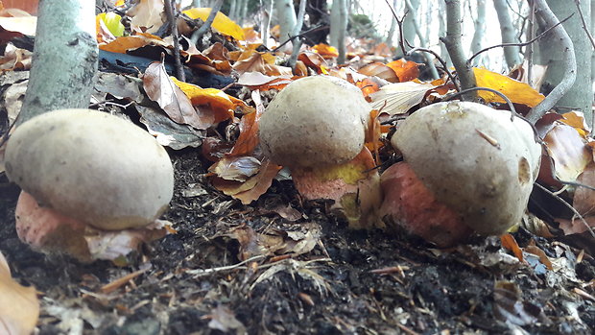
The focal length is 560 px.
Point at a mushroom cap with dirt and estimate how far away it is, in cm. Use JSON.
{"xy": [91, 167], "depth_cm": 28.5}
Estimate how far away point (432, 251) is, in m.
0.34
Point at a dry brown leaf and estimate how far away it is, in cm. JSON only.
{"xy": [399, 96], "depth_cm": 45.3}
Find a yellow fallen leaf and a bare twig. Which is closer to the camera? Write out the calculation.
Yellow fallen leaf: at (506, 88), depth ≈ 43.6 cm
Bare twig: at (519, 44), depth ≈ 39.0 cm
Comparison: 39.0 < 43.6
Closer: bare twig
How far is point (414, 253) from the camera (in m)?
0.34
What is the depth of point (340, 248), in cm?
34.7
